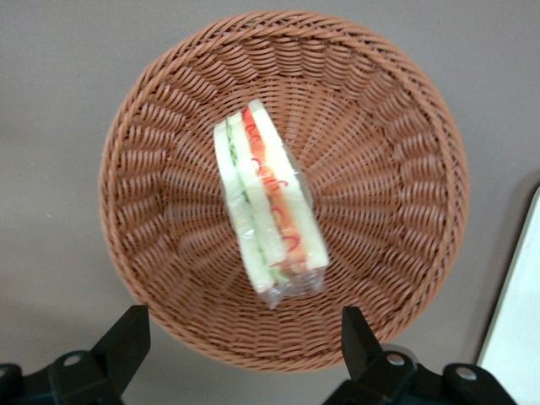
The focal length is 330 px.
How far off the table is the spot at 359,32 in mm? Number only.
60
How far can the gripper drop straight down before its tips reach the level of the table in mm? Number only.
159
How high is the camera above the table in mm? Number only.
308
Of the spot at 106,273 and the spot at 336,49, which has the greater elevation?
spot at 336,49
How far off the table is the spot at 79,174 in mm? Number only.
0
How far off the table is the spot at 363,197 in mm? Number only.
16
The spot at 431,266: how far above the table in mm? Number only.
55
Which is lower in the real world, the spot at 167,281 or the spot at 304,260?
spot at 167,281
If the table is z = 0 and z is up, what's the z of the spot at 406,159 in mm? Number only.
24
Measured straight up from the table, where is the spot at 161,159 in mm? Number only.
15
